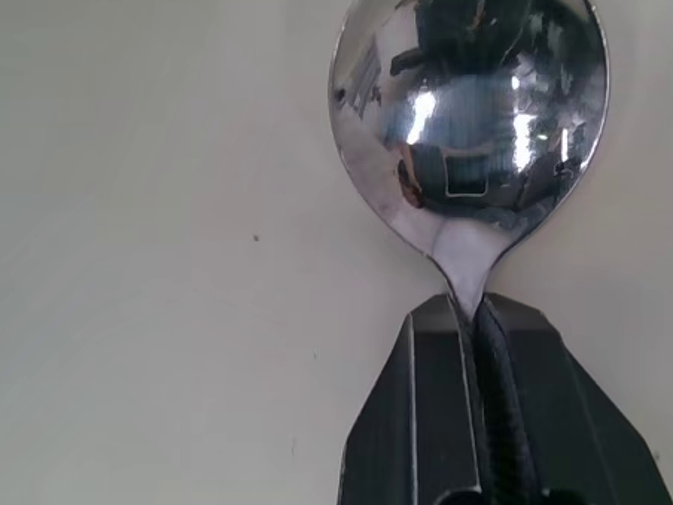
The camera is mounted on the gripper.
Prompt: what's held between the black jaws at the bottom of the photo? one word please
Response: spoon

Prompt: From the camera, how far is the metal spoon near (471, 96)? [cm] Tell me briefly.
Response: I'd estimate 10 cm.

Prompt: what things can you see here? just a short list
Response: a shiny metal spoon, black gripper fingers, a pale surface

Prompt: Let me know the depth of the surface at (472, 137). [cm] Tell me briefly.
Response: Maybe 10 cm.

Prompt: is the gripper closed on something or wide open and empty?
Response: it's closed on something.

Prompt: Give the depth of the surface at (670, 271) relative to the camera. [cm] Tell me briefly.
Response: Its depth is about 10 cm.

